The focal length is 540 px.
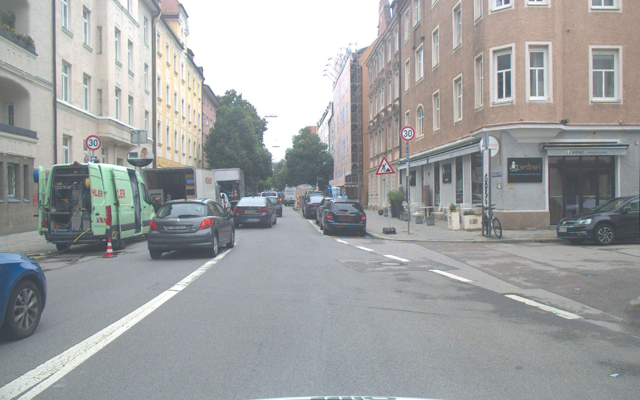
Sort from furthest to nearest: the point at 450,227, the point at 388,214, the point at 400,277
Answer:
the point at 388,214, the point at 450,227, the point at 400,277

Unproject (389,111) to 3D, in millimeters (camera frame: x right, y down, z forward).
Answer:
(5083, -6418, 42513)

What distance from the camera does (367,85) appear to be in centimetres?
5725

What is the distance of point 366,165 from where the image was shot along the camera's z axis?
5727 cm

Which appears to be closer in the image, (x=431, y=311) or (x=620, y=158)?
(x=431, y=311)

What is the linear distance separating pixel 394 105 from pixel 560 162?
62.5 feet

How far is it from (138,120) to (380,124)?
19978mm

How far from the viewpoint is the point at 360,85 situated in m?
59.0

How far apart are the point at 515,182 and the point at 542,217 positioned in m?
1.69

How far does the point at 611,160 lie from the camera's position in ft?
71.0

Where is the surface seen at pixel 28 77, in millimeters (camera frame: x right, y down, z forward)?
(-12584, -4836, 22861)

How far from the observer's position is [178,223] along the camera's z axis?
1325 cm

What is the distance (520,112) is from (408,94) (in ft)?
54.9

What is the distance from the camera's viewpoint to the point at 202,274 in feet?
35.9

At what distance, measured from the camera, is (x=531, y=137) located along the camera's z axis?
20.6m

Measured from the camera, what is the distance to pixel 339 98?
6759cm

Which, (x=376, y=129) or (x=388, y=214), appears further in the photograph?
(x=376, y=129)

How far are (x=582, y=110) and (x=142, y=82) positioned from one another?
32096mm

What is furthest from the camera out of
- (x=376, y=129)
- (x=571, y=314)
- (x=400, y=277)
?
(x=376, y=129)

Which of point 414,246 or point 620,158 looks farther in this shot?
point 620,158

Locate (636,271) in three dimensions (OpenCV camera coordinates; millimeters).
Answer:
(6221, 1420, 10773)

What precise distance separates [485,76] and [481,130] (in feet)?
6.70

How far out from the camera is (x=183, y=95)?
58.5m
